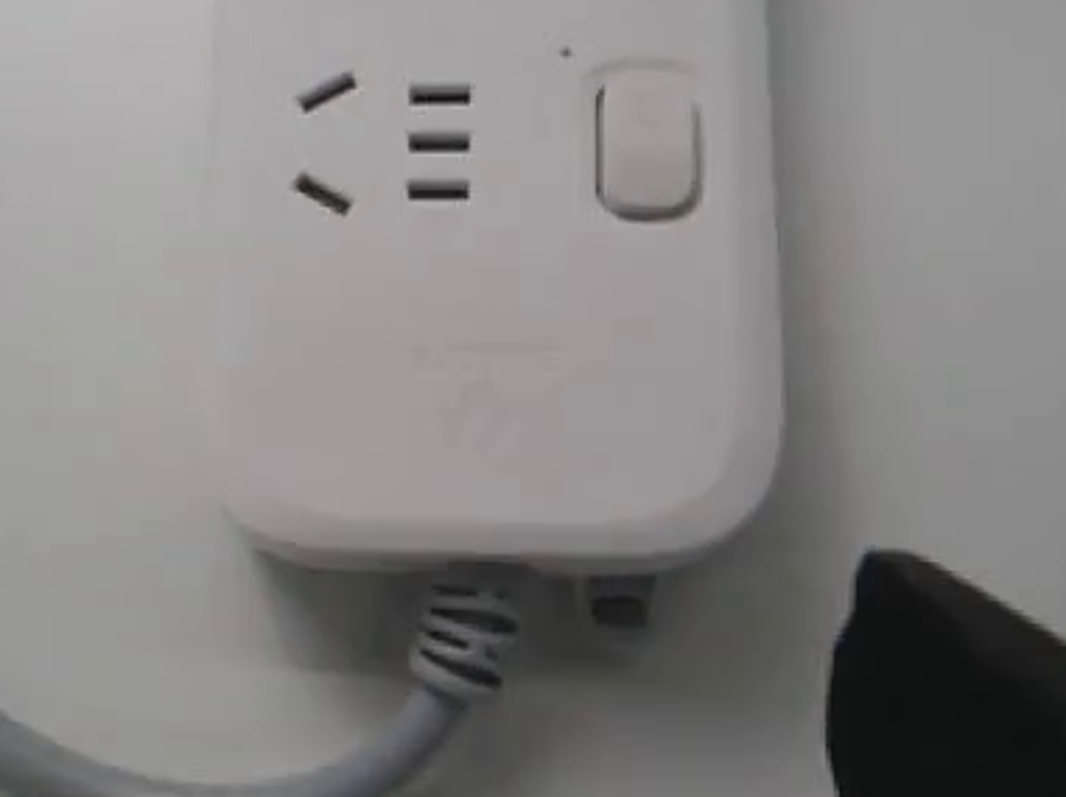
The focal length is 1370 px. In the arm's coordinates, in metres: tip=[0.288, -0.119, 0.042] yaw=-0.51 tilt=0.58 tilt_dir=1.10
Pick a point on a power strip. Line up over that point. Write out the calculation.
Power strip: at (493, 74)
Going straight down, the gripper lands at: (402, 695)
Gap right in the picture ~ 0.010 m
Gap up in the picture ~ 0.070 m
Picture right, in the arm's axes = (cos(yaw), sin(yaw)) = (cos(-0.51), sin(-0.51)) = (0.873, -0.488)
Picture up, in the arm's axes = (-sin(yaw), cos(yaw)) = (0.488, 0.873)
Move = gap right * picture right + gap up * picture up = 0.010 * (0.873, -0.488) + 0.070 * (0.488, 0.873) = (0.043, 0.056) m
Target = tip + move = (0.288, -0.119) + (0.043, 0.056) = (0.331, -0.063) m
Length of the move = sqrt(0.043**2 + 0.056**2) = 0.071 m
Already lined up (within 0.02 m)? 0.071 >= 0.02, so no
